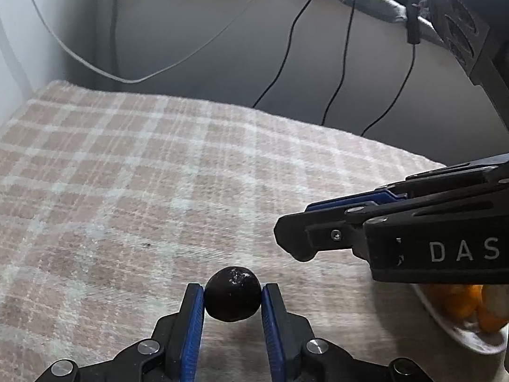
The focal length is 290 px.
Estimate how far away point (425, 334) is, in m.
0.162
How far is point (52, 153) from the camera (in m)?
0.207
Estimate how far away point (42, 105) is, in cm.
24.4
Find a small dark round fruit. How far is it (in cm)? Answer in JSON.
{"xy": [232, 290], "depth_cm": 11.4}
